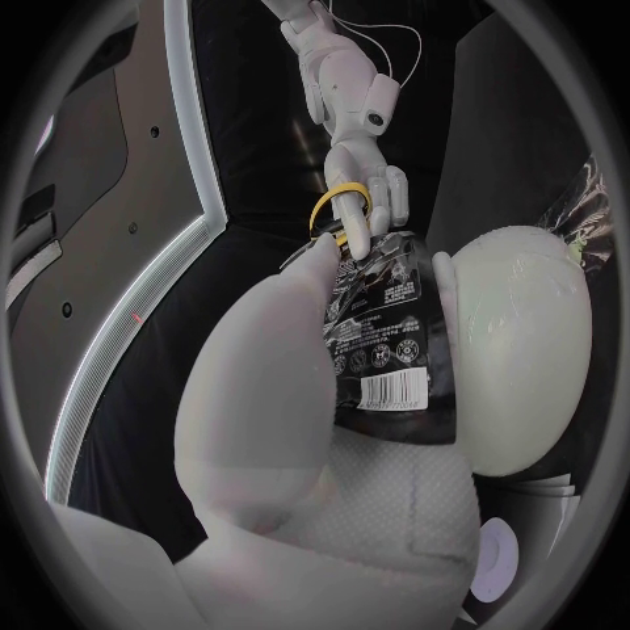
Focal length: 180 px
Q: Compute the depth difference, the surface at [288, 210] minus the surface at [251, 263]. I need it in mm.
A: Looks like 168mm.
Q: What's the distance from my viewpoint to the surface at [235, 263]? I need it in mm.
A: Roughly 1134mm from the viewpoint.
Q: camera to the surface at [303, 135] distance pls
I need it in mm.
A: About 881mm.
